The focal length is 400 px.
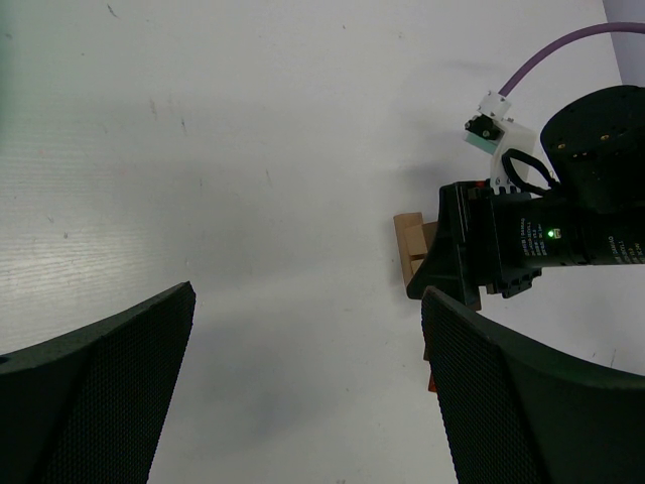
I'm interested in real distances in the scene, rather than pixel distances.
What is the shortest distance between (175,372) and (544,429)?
11.1 cm

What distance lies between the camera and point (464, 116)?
517 mm

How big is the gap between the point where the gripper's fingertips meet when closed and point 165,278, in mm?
216

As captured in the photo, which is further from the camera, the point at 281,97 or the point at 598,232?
the point at 281,97

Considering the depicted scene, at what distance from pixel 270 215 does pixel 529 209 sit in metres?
0.221

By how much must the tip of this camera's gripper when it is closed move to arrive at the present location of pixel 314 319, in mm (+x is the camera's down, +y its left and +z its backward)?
(54, 0, -232)

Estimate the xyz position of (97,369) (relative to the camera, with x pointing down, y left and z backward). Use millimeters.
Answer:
(28, 50, -87)

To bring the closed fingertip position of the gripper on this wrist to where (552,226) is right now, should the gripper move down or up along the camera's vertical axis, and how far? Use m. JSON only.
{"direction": "up", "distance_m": 0.031}

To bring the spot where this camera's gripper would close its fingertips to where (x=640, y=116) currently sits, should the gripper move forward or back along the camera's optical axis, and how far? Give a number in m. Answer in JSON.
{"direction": "forward", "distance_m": 0.061}

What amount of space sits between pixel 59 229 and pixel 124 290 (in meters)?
0.066

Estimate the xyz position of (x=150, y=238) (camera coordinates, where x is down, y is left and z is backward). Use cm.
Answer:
(-0.5, 14.1, -32.5)

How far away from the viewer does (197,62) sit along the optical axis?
0.363 meters

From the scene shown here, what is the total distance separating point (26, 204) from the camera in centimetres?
29.0

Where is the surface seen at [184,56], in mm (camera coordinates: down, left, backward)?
(-172, 125, -358)

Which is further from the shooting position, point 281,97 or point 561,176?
point 281,97

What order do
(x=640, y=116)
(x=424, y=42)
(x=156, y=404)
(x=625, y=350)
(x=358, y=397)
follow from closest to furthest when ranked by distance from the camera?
(x=156, y=404), (x=640, y=116), (x=358, y=397), (x=424, y=42), (x=625, y=350)

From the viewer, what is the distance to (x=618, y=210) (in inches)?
9.42

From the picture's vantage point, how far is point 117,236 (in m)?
0.314

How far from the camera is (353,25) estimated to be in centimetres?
45.2

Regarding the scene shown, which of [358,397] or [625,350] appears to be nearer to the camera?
[358,397]

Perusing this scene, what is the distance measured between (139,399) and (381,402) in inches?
13.31

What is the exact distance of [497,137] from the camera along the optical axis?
1.082 ft

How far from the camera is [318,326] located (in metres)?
0.383

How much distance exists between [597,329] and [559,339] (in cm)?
9.2

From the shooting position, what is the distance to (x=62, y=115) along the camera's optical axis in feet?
1.011

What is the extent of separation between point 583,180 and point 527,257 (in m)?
0.085

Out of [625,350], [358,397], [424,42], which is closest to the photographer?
[358,397]
